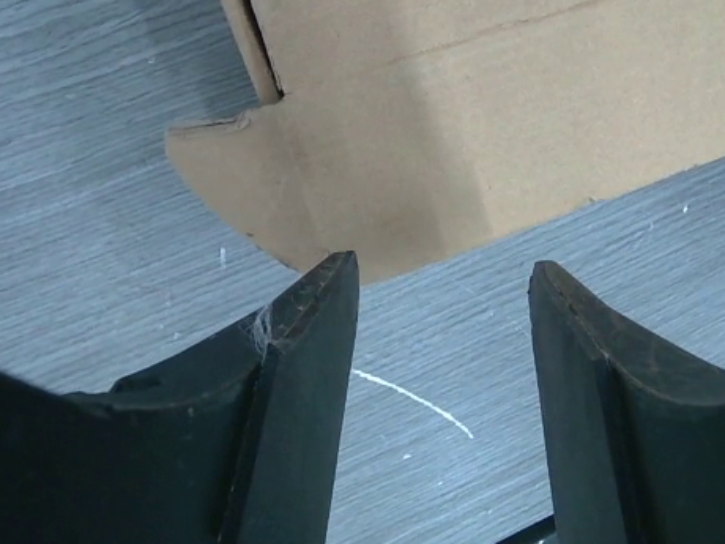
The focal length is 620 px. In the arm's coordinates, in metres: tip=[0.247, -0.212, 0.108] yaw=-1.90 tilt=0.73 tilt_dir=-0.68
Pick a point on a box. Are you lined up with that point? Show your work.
Box: pixel (572, 14)
Spot straight below the gripper: (410, 232)
Error right in the picture: about 0.047 m
Error up in the picture: about 0.060 m
Picture right, in the arm's axes = (cos(yaw), sin(yaw)) = (cos(-1.90), sin(-1.90)) = (-0.323, -0.946)
Picture up, in the arm's axes = (-sin(yaw), cos(yaw)) = (0.946, -0.323)
Move = error right * picture right + error up * picture up = 0.047 * (-0.323, -0.946) + 0.060 * (0.946, -0.323) = (0.042, -0.064) m
New position = tip + move = (0.247, -0.212) + (0.042, -0.064) = (0.289, -0.276) m
Length of the move = sqrt(0.042^2 + (-0.064)^2) = 0.077 m
Lined up (within 0.02 m)? 0.077 >= 0.02, so no
